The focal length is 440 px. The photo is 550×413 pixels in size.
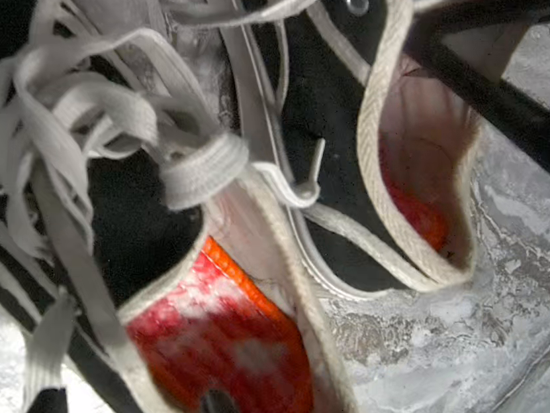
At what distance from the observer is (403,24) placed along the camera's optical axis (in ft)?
0.503

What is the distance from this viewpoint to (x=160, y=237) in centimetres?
13.8

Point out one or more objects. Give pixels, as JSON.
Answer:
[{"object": "red insole", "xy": [417, 210]}]

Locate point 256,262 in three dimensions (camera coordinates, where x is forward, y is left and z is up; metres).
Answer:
(0.174, 0.009, -0.019)

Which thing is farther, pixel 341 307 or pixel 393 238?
pixel 341 307

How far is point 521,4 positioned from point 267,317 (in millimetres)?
137

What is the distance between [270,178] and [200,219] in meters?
0.027

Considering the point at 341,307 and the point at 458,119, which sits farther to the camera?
the point at 341,307

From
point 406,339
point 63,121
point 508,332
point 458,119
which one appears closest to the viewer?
point 63,121

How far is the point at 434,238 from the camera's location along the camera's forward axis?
19.9 cm

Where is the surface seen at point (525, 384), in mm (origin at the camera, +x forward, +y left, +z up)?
(385, -159, -112)

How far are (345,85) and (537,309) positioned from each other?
289mm

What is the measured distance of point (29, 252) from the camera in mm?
116

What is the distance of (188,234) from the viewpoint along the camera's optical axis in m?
0.142

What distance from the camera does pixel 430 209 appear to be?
0.685 feet

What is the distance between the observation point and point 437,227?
0.665ft

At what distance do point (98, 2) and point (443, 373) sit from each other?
0.959 ft

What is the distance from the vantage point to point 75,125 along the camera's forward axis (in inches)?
4.19
